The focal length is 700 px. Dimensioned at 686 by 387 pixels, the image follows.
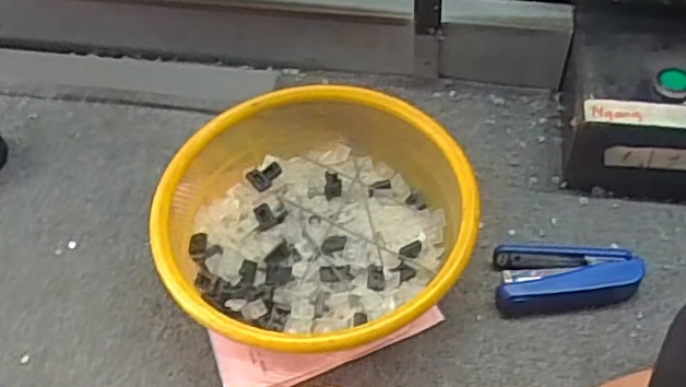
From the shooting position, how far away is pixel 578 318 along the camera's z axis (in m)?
0.520

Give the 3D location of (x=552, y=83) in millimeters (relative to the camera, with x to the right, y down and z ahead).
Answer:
(198, -104, 650)

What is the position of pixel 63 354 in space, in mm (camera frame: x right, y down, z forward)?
(-208, 120, 533)

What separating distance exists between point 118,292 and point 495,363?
300 millimetres

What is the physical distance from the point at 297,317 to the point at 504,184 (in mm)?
219

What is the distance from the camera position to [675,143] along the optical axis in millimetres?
533

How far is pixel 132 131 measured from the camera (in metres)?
0.662

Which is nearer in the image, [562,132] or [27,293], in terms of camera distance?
[27,293]

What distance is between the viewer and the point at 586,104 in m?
0.536

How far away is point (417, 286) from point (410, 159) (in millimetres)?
111

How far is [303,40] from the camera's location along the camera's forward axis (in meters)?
0.675

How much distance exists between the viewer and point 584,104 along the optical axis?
0.538m

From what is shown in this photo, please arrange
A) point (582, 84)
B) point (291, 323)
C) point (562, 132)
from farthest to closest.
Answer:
point (562, 132)
point (582, 84)
point (291, 323)

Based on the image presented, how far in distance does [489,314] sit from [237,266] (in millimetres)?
198

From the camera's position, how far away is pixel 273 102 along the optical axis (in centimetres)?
57.9

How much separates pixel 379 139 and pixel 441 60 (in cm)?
12.0

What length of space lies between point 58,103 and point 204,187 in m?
0.211

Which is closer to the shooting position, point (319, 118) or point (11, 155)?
point (319, 118)

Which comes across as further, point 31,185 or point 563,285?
point 31,185

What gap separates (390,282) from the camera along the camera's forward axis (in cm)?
52.7

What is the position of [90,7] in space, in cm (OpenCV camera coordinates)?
(-24.3, -17.9, 68.6)

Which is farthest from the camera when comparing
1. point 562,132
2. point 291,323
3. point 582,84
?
point 562,132

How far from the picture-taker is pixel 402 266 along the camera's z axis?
53.5cm
